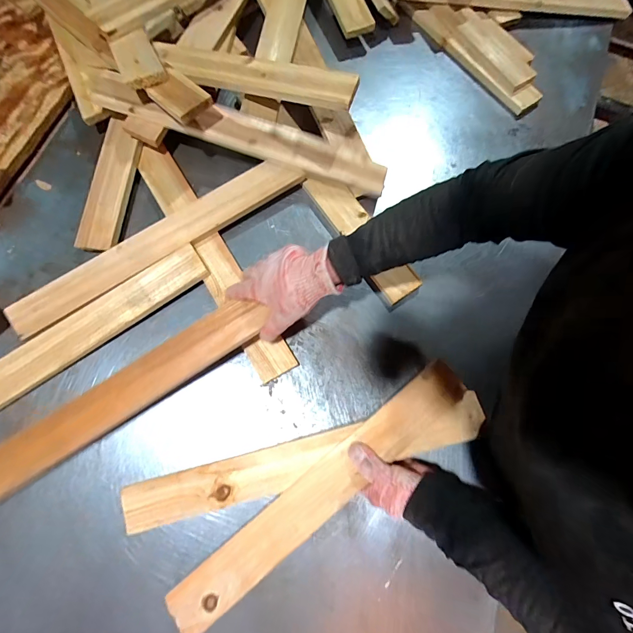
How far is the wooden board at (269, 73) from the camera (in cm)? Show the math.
Edge pixels: (159, 58), (355, 93)
Physical size: about 31.7 cm
Size in pixels = sqrt((355 - 159)^2 + (93 - 58)^2) = 199 px
Focal length: about 330 px
Distance = focal length * physical size / size in pixels = 330 * 31.7 / 199 = 52.6 cm
